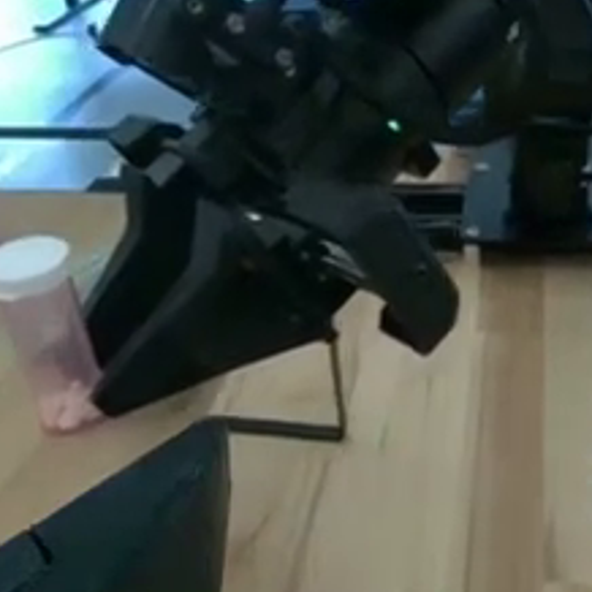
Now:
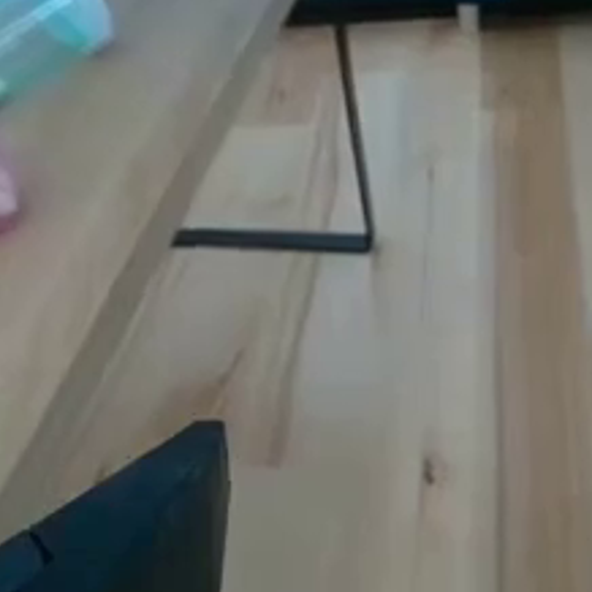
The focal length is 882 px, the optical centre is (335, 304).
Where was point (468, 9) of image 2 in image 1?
[471, 248]
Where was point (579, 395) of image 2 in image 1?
[532, 567]
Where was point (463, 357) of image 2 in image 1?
[442, 533]
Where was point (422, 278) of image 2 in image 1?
[415, 467]
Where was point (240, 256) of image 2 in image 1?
[271, 438]
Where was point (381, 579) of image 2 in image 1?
out of view
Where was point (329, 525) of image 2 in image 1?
out of view
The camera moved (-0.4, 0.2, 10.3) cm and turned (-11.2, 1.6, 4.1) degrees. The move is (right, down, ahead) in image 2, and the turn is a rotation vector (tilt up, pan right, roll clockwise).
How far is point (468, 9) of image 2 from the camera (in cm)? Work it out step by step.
Match in image 1: (471, 248)
Lens distortion: small
Corrected for the turn = (471, 248) rotated by (11.2, -1.6, -4.1) degrees = (439, 62)
Parallax in y = 62 - 9 = 53 px
Pixels from centre = 62 - 304 = -242 px
Depth = (focal length × move down - pixels from centre × move ahead) / parallax = (882 × 0.2 - (-242) × 10.3) / 53 = (176.4 - (-2492.6)) / 53 = 2669 / 53 = 50.4 cm
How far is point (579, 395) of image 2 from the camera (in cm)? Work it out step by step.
Match in image 1: (532, 567)
Lens distortion: small
Corrected for the turn = (532, 567) rotated by (11.2, -1.6, -4.1) degrees = (511, 374)
Parallax in x = 511 - 579 = -68 px
Pixels from centre = 511 - 335 = 176 px
Depth = (focal length × move right - pixels from centre × move ahead) / parallax = (882 × (-0.4) - 176 × 10.3) / (-68) = (-352.8 - 1812.8) / (-68) = -2165.6 / (-68) = 31.8 cm
